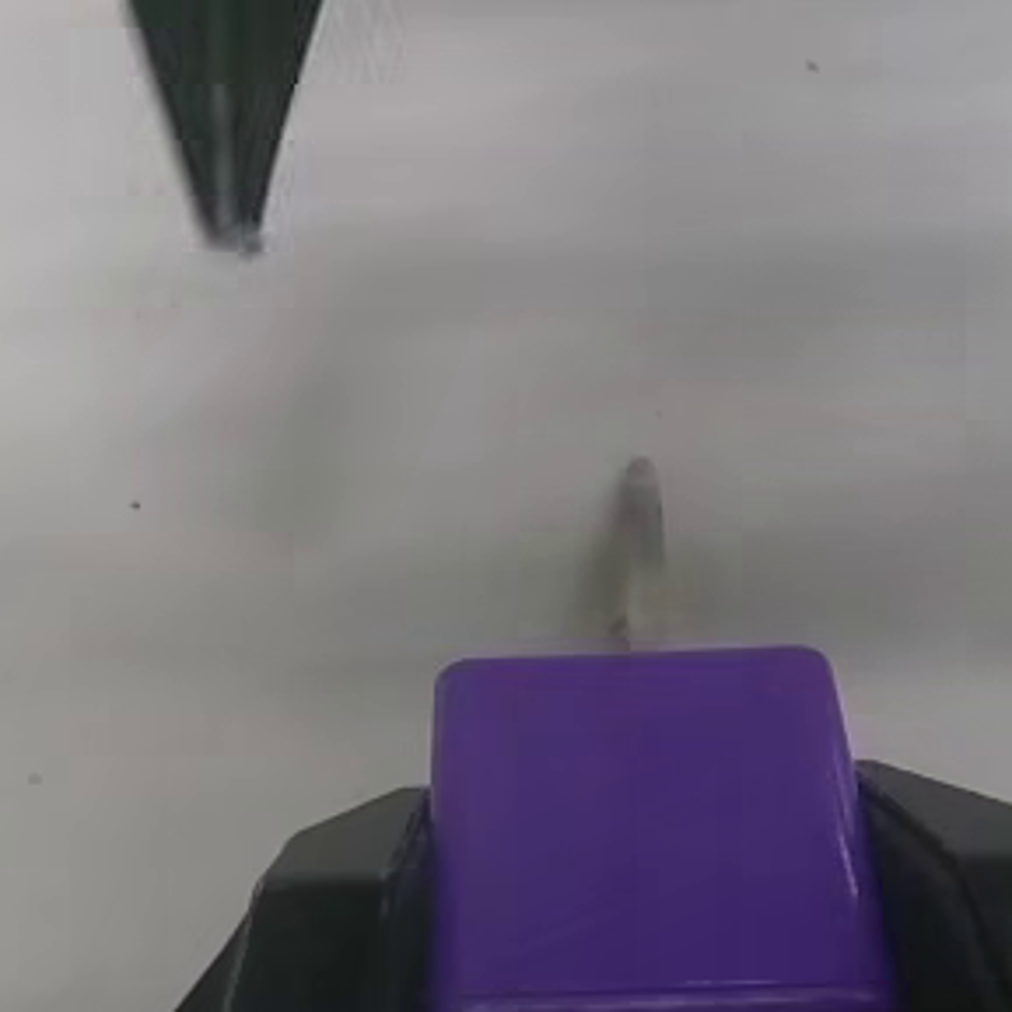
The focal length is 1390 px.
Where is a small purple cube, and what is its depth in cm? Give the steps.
Position in the image: (649, 915)
Endpoints: (436, 933), (880, 916)
Apparent size = √((880 − 436)² + (933 − 916)²) = 444 px
True size ≈ 2.7 cm
Distance = focal length × true size ÷ apparent size = 1390 × 2.7 ÷ 444 = 8.5 cm
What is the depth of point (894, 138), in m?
0.18
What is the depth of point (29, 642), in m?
0.14
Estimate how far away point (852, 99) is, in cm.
19.1
